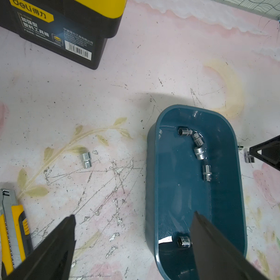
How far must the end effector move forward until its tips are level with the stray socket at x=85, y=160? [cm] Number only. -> 14.2
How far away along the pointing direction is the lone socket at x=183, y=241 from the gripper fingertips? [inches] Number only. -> 4.0
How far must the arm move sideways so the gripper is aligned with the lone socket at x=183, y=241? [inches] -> 3.3 right
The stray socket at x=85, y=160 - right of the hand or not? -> no
